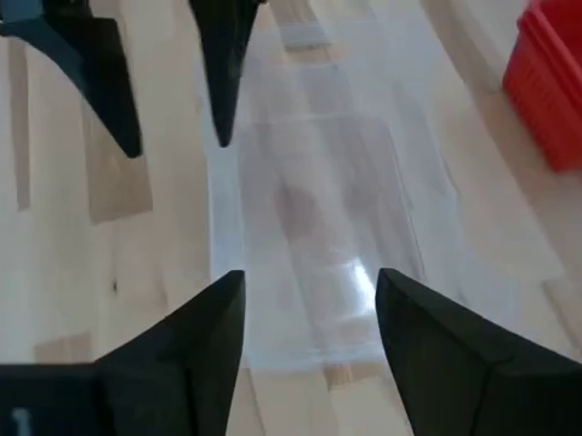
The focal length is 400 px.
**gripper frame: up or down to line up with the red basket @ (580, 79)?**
Up.

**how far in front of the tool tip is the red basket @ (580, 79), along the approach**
15.4 centimeters forward.

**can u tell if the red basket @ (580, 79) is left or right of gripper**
right

